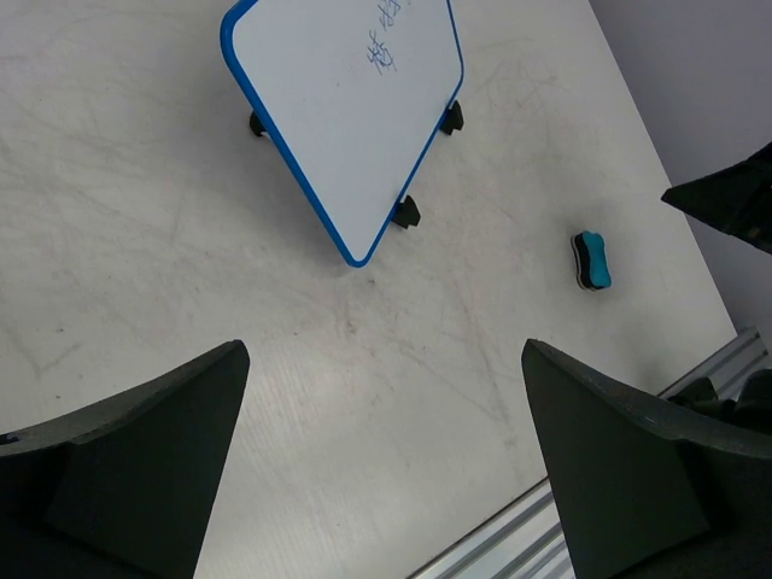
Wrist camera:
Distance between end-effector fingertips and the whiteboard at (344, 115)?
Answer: 26.0 cm
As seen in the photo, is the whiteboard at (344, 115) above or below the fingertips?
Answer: above
